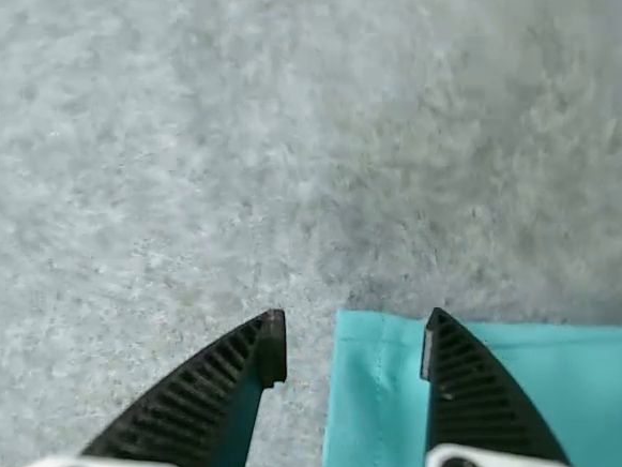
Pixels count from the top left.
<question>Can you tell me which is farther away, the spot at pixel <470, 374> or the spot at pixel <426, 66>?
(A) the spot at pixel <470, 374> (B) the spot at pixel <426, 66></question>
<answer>(B) the spot at pixel <426, 66></answer>
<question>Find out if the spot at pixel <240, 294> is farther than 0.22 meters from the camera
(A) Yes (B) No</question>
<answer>(B) No</answer>
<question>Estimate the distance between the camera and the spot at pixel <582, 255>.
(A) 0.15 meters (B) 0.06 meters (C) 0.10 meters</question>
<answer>(A) 0.15 meters</answer>
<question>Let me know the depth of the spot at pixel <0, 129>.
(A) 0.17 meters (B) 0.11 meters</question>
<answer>(A) 0.17 meters</answer>
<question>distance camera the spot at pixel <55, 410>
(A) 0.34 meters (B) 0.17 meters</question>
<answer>(B) 0.17 meters</answer>
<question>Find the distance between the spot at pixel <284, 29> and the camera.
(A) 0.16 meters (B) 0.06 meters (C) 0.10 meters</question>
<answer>(A) 0.16 meters</answer>
